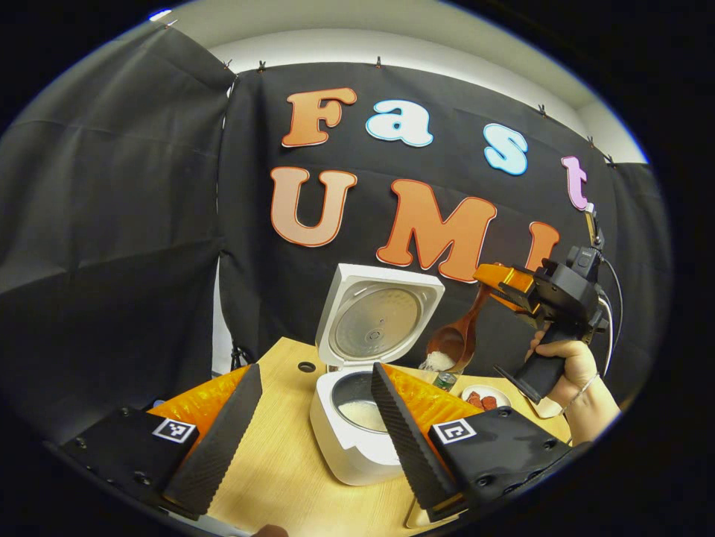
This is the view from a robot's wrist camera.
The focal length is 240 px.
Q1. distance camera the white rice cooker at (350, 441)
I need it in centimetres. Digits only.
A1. 26.7

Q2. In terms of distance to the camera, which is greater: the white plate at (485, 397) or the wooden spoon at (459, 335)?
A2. white plate

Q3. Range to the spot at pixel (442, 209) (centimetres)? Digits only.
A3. 68.1

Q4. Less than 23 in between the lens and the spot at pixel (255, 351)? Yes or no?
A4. No.

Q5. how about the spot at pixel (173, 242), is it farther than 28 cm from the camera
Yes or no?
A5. Yes.

